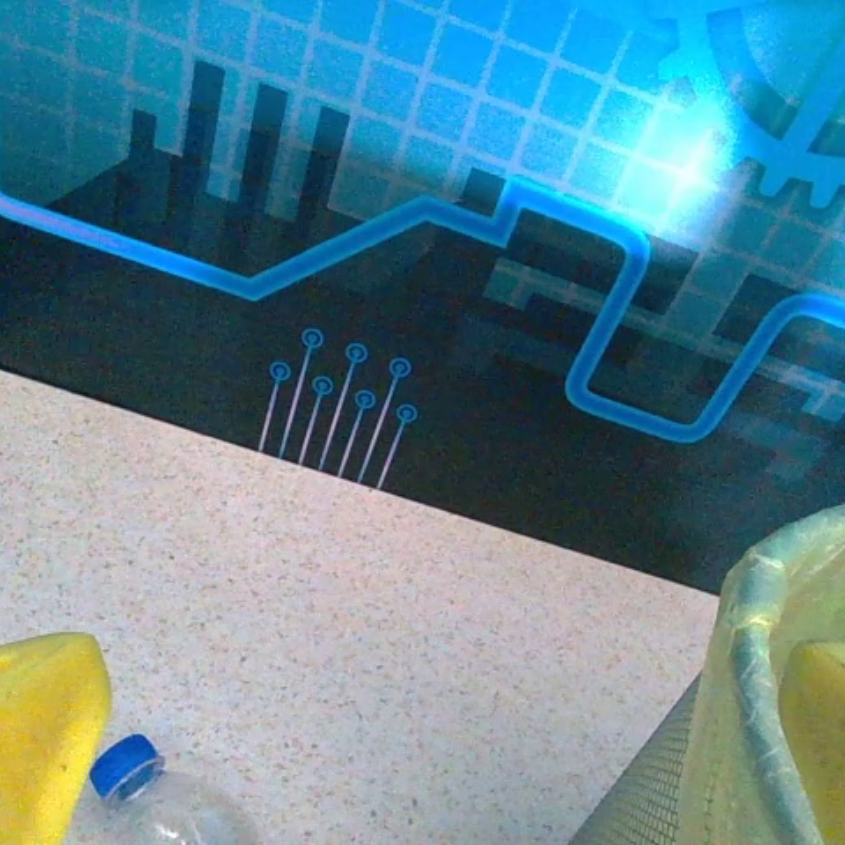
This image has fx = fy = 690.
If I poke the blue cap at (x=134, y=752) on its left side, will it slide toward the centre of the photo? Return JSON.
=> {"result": "yes"}
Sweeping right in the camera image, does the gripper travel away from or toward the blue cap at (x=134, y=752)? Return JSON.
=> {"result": "away from"}
